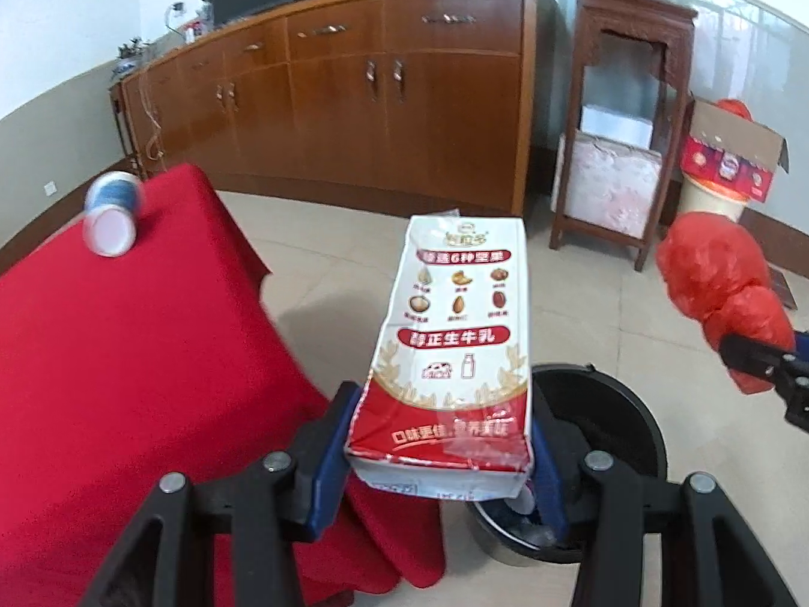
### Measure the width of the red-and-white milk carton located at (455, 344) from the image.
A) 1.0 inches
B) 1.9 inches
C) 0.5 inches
B

